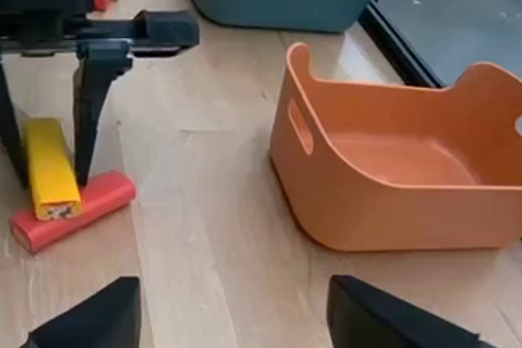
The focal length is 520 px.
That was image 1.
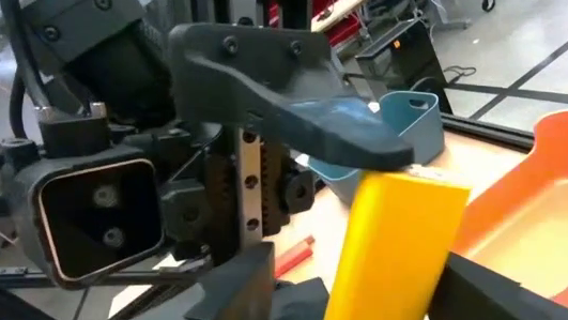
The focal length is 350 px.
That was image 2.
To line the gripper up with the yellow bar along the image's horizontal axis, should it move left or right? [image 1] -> left
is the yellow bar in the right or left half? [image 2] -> right
